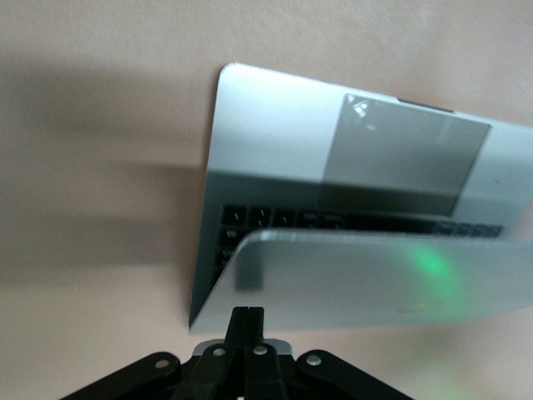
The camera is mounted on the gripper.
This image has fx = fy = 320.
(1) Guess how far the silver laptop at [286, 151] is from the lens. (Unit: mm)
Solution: 227 millimetres.
